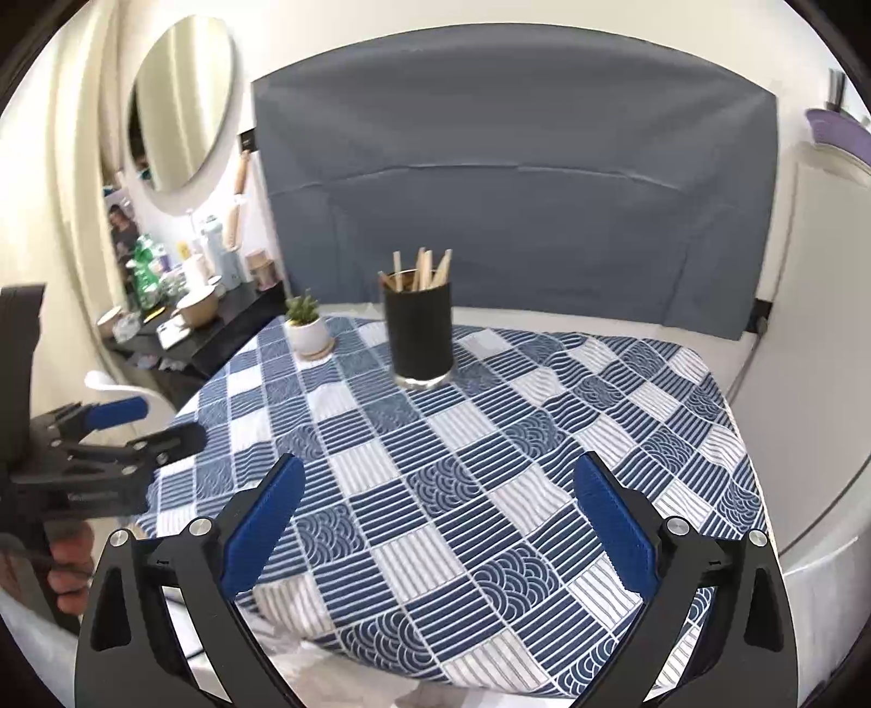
For grasp planning: is the width of the black cylindrical holder at (418, 318) less than 0.06 m? Answer yes or no.

no

Take the blue-and-white cloth at (436, 549) as the reference point: in the frame, is the white pot at (310, 337) up or down from it?

up

What is the depth of the white pot at (310, 337) relative to the blue-and-white cloth at (436, 549), as seen from the camera: farther or closer?

farther

Imagine sliding the black cylindrical holder at (418, 318) to where the white pot at (310, 337) is: how far left/right, up/down and forward/back does it go, by the camera's axes?

left: 0.211 m / down: 0.017 m / forward: 0.124 m

